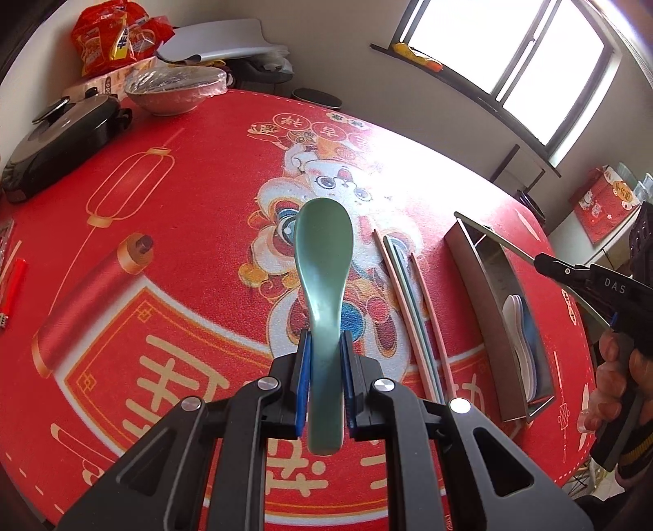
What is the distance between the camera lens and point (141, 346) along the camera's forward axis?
0.485 feet

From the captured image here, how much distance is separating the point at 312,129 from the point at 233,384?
427mm

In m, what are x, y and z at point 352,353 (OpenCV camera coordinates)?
(0.011, 0.033, 0.097)

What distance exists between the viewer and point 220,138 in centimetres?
31.8

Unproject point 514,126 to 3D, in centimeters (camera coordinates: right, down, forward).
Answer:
(116.8, -89.6, 101.4)

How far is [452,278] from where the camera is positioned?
29.2cm

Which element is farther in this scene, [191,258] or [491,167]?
[491,167]

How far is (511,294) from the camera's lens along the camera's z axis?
29.1 centimetres

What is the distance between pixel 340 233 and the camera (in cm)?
14.8

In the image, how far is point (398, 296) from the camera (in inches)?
9.62

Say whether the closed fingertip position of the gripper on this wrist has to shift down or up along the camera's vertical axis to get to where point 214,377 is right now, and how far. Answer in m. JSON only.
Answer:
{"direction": "down", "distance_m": 0.041}

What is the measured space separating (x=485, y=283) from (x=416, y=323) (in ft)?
0.365

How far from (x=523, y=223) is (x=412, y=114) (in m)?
0.861

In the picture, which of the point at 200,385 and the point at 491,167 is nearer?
the point at 200,385

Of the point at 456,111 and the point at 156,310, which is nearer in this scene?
the point at 156,310

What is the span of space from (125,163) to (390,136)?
1.736 feet

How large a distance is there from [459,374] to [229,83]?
92.1 cm

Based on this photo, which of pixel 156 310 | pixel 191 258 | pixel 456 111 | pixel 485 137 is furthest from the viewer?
pixel 485 137

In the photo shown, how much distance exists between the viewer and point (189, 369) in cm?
15.3

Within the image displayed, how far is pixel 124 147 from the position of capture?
254 mm

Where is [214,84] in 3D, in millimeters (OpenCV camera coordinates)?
(-186, -317, 308)

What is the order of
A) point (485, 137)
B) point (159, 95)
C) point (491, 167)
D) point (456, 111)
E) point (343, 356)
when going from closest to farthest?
point (343, 356)
point (159, 95)
point (456, 111)
point (485, 137)
point (491, 167)

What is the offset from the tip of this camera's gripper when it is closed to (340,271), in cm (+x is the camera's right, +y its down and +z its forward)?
(0.9, -3.5, 0.9)

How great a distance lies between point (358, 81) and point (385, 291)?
1.170 m

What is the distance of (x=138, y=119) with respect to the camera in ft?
0.991

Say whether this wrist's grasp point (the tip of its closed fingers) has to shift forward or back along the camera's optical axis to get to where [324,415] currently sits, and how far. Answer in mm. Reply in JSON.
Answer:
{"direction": "back", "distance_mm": 36}

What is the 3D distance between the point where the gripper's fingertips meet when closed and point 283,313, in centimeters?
7.9
